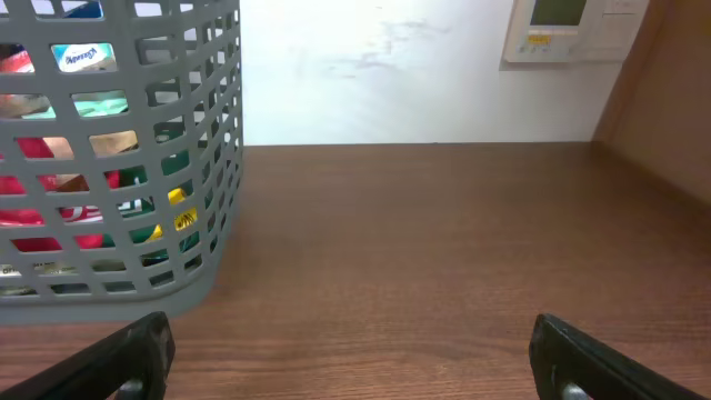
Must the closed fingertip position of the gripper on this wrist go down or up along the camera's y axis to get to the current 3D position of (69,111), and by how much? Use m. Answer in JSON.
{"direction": "up", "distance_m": 0.080}

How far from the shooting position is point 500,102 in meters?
0.621

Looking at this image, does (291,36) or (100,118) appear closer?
(100,118)

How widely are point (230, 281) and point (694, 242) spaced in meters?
0.522

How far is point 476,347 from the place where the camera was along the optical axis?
0.288 meters

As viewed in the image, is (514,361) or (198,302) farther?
(198,302)

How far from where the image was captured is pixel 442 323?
0.307 metres

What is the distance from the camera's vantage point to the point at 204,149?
0.278 metres

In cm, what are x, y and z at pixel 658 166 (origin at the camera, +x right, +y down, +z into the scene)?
(48.7, -5.2, 56.7)

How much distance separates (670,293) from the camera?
0.346m

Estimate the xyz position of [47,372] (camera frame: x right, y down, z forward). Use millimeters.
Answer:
(-54, 31, 63)

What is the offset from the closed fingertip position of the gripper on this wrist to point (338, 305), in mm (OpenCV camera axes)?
(-12, 60, 227)

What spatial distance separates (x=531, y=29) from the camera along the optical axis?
561 mm

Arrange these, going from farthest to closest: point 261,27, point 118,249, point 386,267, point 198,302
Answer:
point 261,27, point 386,267, point 198,302, point 118,249

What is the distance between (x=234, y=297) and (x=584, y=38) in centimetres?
64.6

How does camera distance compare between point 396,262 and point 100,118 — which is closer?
point 100,118

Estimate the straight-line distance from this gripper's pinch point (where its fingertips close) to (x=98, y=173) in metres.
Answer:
0.195

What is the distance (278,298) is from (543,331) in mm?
269

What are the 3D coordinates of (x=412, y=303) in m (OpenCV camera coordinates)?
(0.055, 0.095, 0.325)

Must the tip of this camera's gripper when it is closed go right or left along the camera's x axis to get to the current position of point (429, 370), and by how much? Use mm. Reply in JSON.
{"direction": "right", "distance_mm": 58}

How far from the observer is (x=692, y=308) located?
1.086 ft

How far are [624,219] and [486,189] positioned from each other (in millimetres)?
172

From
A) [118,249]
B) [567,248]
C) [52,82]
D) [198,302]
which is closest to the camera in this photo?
[52,82]

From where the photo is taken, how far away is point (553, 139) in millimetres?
669

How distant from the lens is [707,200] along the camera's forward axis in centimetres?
49.8

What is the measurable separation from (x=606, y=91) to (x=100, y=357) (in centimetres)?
78.0

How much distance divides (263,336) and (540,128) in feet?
1.973
